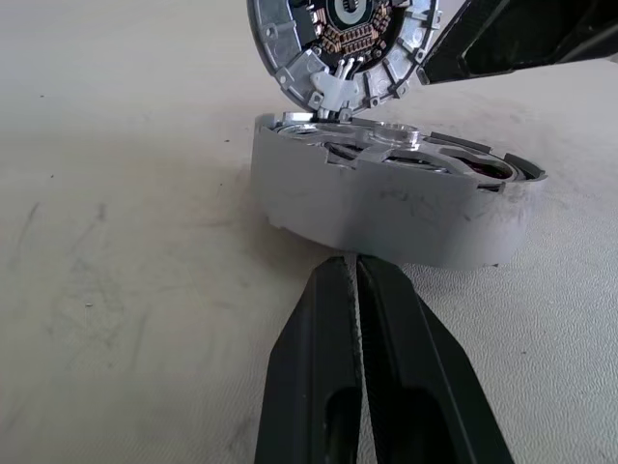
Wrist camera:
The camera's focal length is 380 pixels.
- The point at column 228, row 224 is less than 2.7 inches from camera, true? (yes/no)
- no
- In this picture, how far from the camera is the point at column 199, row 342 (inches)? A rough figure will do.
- 4 inches
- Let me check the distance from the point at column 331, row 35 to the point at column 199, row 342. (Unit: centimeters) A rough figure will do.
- 12 centimeters
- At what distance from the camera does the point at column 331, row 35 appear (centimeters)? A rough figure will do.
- 14 centimeters
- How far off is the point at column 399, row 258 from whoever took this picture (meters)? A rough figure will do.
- 0.11 meters
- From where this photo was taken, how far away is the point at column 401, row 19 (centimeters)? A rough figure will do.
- 14 centimeters
